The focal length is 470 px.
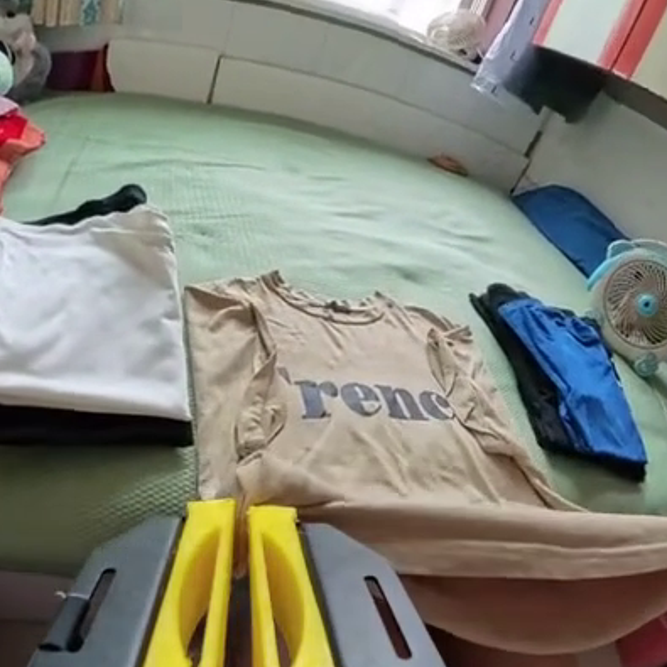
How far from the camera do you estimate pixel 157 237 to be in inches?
22.89

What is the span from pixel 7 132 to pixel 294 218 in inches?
25.68

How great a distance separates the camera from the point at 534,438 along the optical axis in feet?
2.352

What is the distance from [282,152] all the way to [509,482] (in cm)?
113.5

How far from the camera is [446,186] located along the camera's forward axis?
1757 mm

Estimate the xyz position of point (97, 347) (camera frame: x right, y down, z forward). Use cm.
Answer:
(-24.7, 0.1, 47.6)

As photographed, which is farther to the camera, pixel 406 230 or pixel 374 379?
pixel 406 230

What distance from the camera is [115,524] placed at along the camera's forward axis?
16.01 inches

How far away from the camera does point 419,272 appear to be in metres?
1.007

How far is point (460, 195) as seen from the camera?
5.687 ft

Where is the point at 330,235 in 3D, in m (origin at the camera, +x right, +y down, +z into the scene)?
(-0.003, -0.200, 0.998)

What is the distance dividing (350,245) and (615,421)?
1.924 ft

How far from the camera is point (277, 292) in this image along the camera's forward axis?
2.460 feet

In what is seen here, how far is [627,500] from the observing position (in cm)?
72.6

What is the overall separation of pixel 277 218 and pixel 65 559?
0.766 metres

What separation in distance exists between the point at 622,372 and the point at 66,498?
1.185 meters

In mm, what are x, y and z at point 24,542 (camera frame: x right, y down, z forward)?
(-308, 186, 372)

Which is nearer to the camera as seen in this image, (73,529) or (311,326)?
(73,529)

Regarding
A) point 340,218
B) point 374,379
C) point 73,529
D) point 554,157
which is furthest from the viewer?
point 554,157

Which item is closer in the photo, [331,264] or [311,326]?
[311,326]

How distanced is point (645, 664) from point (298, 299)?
134.4cm

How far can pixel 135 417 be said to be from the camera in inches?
17.77

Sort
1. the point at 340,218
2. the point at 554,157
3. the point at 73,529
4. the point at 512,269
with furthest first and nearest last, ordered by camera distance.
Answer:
the point at 554,157, the point at 512,269, the point at 340,218, the point at 73,529
